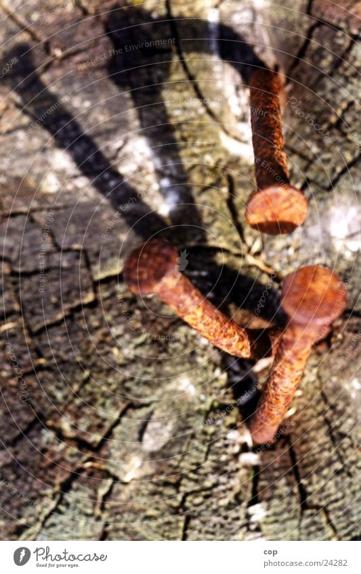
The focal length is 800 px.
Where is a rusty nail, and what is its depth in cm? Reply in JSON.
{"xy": [296, 342], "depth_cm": 12.7}
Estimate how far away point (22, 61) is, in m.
0.165
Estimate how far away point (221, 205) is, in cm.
15.8
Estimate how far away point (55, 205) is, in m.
0.159
